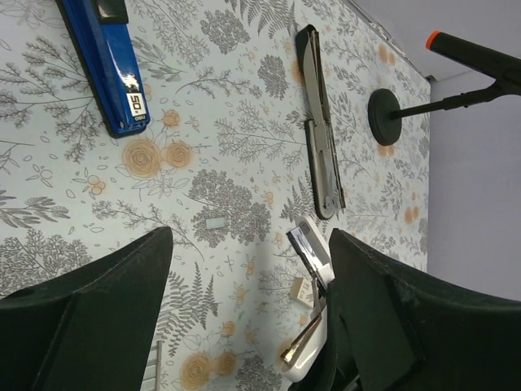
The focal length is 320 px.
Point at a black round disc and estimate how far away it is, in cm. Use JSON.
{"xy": [386, 129], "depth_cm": 62.6}
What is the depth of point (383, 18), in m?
0.654
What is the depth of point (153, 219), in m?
0.325
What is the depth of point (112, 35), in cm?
25.8
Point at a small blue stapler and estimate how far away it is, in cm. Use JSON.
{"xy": [94, 22], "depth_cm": 25.5}
